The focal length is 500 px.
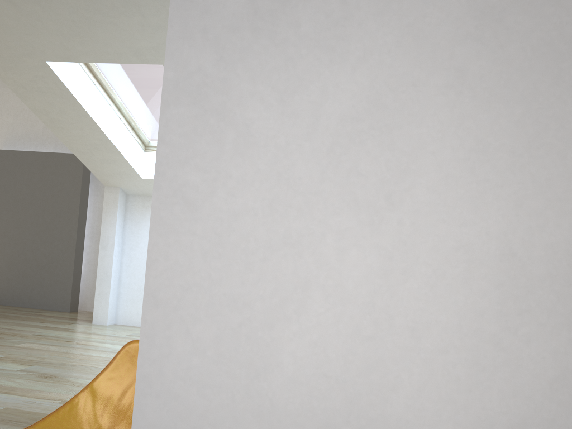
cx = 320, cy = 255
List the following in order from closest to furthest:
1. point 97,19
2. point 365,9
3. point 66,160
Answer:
point 365,9 → point 97,19 → point 66,160

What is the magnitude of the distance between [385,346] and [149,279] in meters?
0.14

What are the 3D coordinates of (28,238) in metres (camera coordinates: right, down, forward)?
(-4.17, -0.25, 7.09)

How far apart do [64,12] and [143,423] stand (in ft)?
13.9

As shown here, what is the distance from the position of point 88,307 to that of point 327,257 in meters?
7.82

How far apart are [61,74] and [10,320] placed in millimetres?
3124

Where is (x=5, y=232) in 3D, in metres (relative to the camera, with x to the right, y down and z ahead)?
(-4.53, -0.34, 7.15)

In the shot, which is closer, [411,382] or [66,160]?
[411,382]

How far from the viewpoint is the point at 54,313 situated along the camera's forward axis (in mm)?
6742

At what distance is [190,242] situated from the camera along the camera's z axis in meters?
0.28

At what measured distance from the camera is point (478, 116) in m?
0.26

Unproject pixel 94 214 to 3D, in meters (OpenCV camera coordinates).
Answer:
(-3.32, -0.60, 7.29)

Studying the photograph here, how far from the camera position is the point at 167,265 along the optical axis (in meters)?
0.28

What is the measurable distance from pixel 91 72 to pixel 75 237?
296 centimetres

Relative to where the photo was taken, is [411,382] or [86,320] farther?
[86,320]

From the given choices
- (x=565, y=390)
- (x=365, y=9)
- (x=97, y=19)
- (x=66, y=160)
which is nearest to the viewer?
(x=565, y=390)

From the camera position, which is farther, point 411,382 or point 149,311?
point 149,311

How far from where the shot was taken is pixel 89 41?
12.7 feet

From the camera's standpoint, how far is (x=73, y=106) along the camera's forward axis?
4.71m

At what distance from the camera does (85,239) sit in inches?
287

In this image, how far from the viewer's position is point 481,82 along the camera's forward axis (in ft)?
0.84

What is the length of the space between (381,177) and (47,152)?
26.3ft

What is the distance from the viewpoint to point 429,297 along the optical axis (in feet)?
0.84
